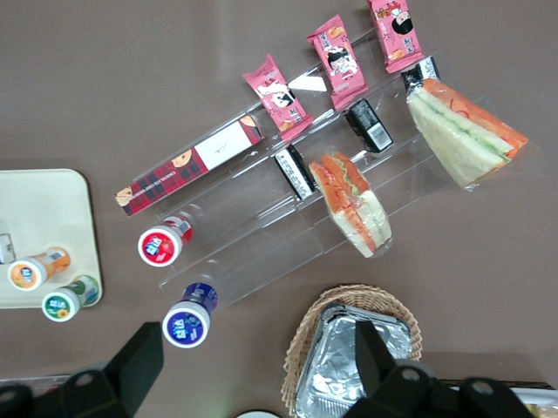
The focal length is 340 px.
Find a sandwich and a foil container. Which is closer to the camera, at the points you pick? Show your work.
Sandwich: pixel (355, 209), depth ≈ 35.8 cm
Foil container: pixel (330, 387), depth ≈ 58.7 cm
Comparison: 35.8 < 58.7
Closer: sandwich
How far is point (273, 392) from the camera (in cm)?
68.9
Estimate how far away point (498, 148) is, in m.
0.345
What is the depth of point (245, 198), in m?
0.609
